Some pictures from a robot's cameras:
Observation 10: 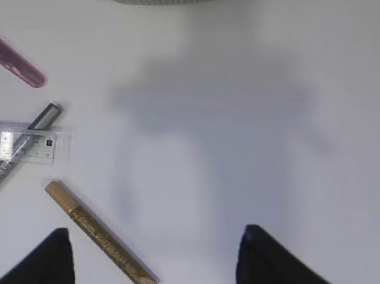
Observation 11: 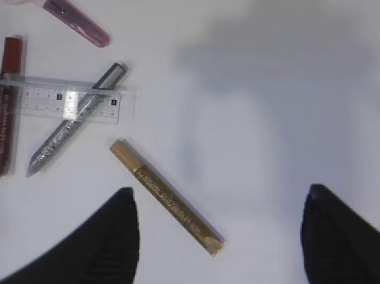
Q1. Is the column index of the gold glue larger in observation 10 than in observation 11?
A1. no

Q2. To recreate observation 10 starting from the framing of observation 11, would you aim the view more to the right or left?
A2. right

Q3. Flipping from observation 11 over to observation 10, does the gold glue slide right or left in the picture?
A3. left

